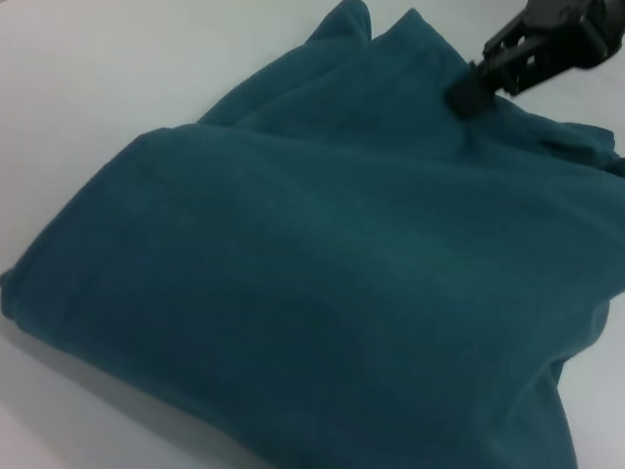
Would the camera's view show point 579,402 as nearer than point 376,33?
Yes

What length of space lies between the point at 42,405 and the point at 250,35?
0.857 ft

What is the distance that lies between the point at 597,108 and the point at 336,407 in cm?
33.1

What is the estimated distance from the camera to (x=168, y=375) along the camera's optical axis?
0.740 feet

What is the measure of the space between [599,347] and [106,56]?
0.288m

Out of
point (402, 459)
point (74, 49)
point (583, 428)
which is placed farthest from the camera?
point (74, 49)

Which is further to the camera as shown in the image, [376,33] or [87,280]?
[376,33]

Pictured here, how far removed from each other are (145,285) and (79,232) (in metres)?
0.031

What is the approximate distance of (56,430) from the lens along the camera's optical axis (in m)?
0.226

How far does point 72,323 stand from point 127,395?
3.4cm

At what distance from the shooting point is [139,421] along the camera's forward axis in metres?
0.235

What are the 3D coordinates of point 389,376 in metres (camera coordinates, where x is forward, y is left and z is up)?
(0.220, -0.025, -0.047)

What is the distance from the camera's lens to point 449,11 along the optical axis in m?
0.498

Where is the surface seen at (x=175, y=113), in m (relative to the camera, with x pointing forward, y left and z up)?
(0.348, 0.071, 0.063)

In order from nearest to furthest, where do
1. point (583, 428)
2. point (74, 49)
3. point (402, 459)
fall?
point (402, 459) → point (583, 428) → point (74, 49)

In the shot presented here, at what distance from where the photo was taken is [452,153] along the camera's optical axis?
358 millimetres

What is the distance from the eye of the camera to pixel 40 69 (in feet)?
1.133

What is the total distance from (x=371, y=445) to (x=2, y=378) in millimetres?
128

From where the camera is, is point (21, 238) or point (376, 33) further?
point (376, 33)

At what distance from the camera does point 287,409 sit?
22.3 centimetres

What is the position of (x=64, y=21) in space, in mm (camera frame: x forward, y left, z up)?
(376, 137, 118)

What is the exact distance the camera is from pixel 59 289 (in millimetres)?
230

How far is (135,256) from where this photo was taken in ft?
0.753
